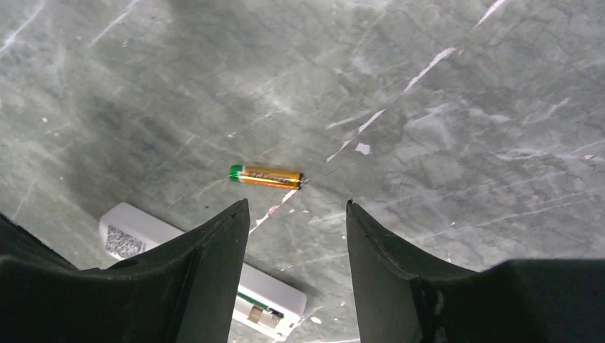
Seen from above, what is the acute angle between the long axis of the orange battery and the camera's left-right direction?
0 deg
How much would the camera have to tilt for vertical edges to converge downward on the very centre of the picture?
29 deg
